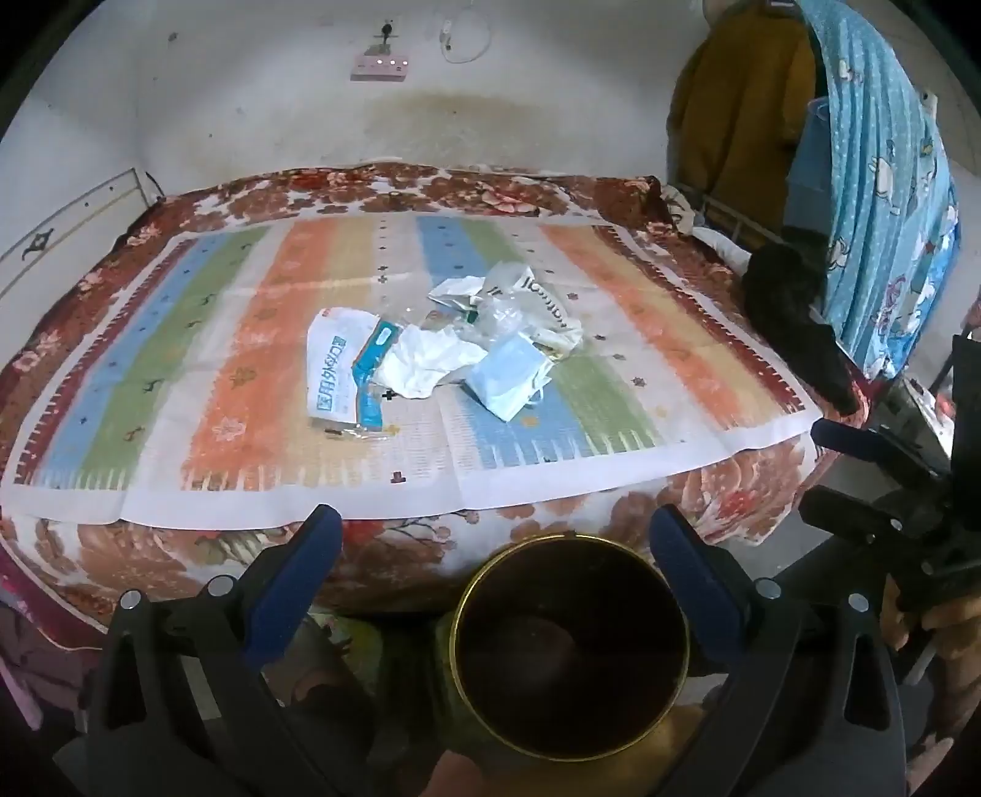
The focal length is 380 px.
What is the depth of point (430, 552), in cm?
32.7
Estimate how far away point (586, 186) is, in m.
1.204
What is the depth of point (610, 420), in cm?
43.6
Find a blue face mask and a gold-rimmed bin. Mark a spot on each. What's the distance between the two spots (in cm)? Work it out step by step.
Blue face mask: at (512, 372), depth ≈ 39.7 cm
Gold-rimmed bin: at (570, 648), depth ≈ 43.3 cm
Gap across the image ≈ 37.9 cm
Depth gap = 43.3 − 39.7 = 3.6 cm
Distance = √(gap across the image² + depth gap²) = √(37.9² + 3.6²) = 38.1 cm
